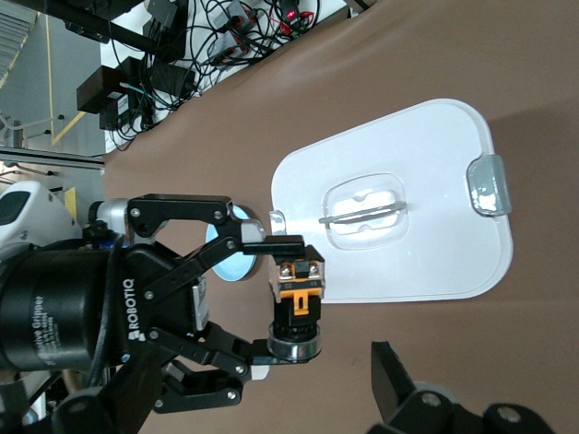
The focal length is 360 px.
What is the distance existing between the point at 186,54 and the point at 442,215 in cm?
89.0

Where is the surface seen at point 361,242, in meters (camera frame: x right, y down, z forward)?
(0.096, 0.034, 0.476)

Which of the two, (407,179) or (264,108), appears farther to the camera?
(264,108)

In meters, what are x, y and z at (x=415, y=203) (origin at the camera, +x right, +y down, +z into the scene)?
(0.152, -0.017, 0.430)

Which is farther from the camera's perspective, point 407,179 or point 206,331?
point 407,179

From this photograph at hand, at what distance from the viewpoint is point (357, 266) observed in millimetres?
480

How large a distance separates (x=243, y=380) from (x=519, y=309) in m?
0.440

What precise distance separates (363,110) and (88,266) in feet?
1.827

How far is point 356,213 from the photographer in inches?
18.44

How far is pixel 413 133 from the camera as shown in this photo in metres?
0.431

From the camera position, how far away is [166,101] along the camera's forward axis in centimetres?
104.8

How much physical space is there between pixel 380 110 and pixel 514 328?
0.399 meters

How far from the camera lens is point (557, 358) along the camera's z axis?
1.512 ft

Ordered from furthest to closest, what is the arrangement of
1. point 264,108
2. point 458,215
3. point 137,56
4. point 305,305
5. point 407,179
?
point 137,56
point 264,108
point 407,179
point 458,215
point 305,305

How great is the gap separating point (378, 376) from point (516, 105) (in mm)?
505

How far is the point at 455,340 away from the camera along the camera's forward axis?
21.25 inches

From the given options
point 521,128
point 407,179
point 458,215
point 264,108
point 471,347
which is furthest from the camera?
point 264,108

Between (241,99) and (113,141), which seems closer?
(241,99)

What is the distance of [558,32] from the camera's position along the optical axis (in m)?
0.465

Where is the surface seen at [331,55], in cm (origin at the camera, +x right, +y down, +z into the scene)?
(8.1, -31.3, 69.1)

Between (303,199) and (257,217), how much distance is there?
29.1 cm

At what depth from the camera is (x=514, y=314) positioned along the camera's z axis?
49.1cm

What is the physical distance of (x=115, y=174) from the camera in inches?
50.16
